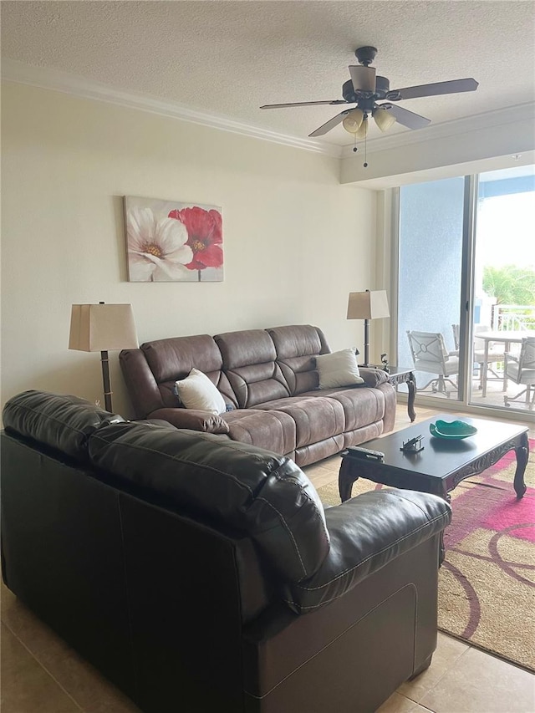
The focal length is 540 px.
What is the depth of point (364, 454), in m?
2.805
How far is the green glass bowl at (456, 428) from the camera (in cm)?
315.0
